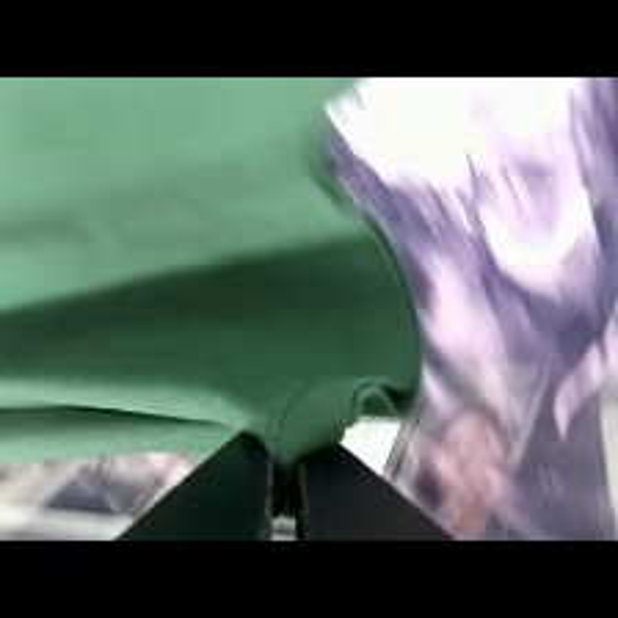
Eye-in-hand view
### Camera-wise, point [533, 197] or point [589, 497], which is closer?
Point [533, 197]

